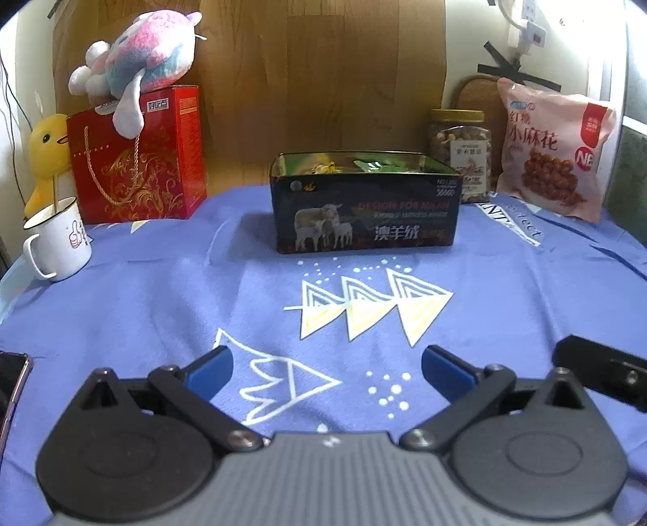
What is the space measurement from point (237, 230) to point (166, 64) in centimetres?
25.2

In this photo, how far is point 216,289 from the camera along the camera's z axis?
25.4cm

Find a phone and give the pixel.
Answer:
(12,380)

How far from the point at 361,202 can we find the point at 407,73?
300 mm

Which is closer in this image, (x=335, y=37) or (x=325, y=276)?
(x=325, y=276)

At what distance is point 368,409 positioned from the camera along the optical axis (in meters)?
0.169

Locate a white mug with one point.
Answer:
[57,239]

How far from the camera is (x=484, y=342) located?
20.6 cm

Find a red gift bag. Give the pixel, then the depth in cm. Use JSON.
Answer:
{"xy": [138, 154], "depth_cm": 32.8}

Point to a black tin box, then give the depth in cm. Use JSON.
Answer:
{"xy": [366, 211], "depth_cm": 29.0}

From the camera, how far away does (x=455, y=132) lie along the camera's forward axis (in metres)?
0.388

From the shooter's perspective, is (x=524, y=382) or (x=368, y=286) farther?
(x=368, y=286)

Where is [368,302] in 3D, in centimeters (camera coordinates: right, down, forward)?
(3.0, 1.9, 24.5)

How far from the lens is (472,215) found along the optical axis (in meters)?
0.382

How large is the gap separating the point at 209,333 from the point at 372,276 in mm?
149

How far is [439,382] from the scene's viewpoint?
0.114 metres

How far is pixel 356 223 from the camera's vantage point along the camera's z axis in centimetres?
29.6

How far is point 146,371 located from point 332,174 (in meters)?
0.228

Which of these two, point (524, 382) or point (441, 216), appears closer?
point (524, 382)

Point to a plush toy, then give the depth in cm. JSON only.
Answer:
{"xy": [138, 69], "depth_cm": 24.7}

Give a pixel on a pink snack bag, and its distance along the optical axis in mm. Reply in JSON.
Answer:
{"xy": [554, 154], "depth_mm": 366}

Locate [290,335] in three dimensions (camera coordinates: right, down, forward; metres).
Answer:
(-0.030, 0.041, 0.215)

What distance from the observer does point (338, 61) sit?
15.09 inches
